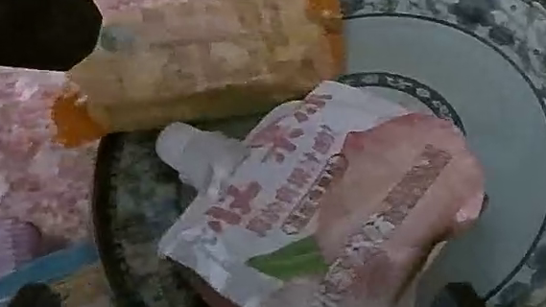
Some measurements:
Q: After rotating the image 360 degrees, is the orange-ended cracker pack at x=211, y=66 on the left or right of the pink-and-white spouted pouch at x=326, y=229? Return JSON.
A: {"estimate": "left"}
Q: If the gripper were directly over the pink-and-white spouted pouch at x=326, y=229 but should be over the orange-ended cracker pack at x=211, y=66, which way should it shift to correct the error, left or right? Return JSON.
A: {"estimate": "left"}
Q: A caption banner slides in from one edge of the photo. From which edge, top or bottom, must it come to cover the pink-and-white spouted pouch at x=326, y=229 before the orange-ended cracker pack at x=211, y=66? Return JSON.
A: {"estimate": "bottom"}
